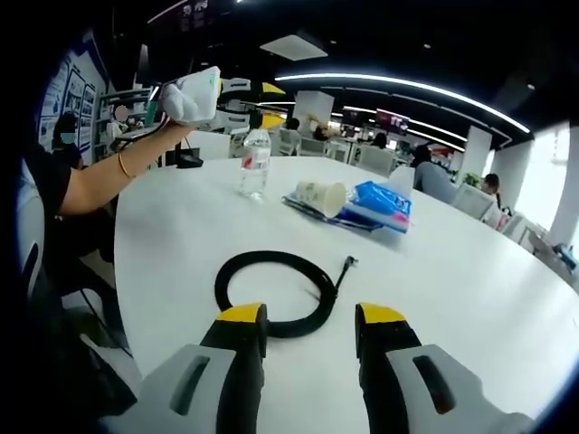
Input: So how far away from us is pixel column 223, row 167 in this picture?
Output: approximately 24.9 inches
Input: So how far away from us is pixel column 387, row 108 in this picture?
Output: approximately 169.3 inches
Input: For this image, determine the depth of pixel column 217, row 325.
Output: approximately 3.1 inches
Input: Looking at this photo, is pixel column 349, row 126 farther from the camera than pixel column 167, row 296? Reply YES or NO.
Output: YES
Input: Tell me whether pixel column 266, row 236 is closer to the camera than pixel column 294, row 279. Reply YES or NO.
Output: NO
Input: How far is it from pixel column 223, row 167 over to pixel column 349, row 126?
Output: approximately 145.3 inches
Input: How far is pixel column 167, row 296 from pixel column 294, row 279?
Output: approximately 5.9 inches
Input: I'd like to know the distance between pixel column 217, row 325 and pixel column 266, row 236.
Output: approximately 8.7 inches
